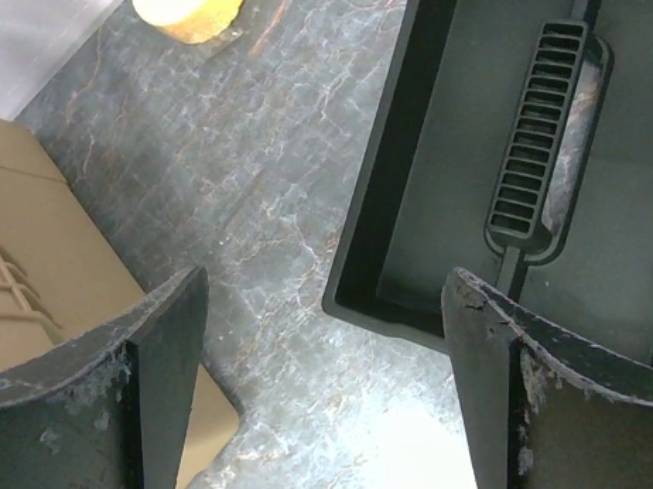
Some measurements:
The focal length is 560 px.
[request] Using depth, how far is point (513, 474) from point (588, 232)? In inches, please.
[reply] 10.6 in
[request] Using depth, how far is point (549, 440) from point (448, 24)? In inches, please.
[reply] 14.0 in
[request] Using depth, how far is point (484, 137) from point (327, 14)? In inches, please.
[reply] 6.7 in
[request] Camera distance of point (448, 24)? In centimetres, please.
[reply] 38.1 cm
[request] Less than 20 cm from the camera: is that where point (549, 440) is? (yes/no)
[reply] yes
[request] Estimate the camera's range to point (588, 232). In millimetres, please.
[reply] 331 mm
